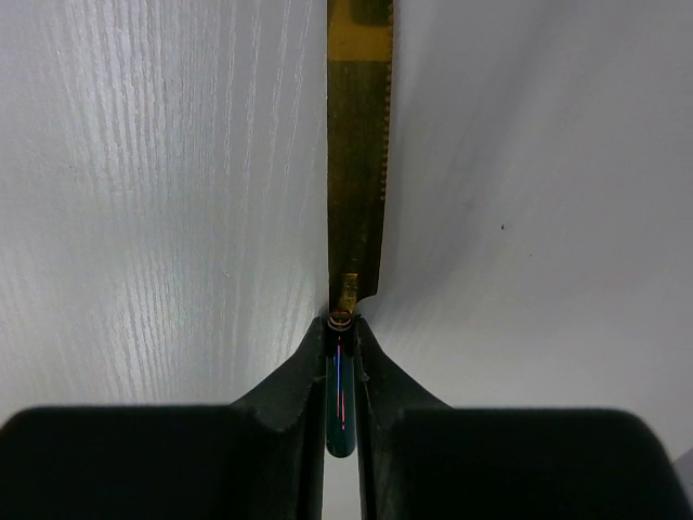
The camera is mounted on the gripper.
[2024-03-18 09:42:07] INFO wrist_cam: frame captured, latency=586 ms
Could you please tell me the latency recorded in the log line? The recorded latency is 586 ms.
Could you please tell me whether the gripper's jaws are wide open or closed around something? Closed around something
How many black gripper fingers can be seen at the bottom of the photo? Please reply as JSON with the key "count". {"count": 2}
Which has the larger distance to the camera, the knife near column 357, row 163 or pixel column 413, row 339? pixel column 413, row 339
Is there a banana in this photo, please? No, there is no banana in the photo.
